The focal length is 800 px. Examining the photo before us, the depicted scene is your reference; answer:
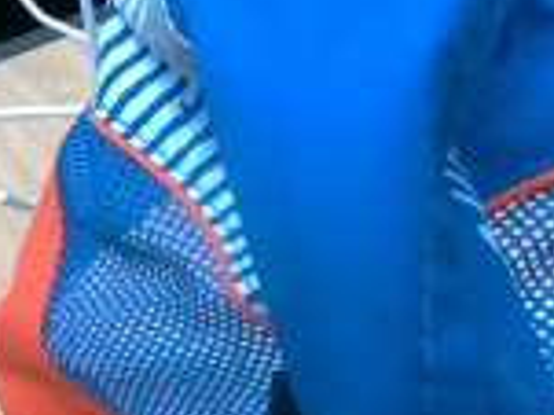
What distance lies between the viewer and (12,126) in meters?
0.624

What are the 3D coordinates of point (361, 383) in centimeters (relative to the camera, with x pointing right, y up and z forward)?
(0.7, -1.6, 6.9)

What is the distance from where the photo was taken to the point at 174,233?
0.112 metres

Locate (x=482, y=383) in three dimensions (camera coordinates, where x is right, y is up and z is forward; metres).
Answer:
(0.018, -0.016, 0.069)

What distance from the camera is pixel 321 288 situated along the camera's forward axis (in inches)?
2.90

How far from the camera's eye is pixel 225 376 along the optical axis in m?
0.106

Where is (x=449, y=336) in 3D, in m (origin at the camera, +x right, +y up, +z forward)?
(0.015, -0.012, 0.070)

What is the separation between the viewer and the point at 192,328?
10.9cm

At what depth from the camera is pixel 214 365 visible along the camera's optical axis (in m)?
0.107

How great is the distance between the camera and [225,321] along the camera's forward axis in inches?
4.21

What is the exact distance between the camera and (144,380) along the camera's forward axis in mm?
111

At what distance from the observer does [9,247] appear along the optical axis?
52.8 cm
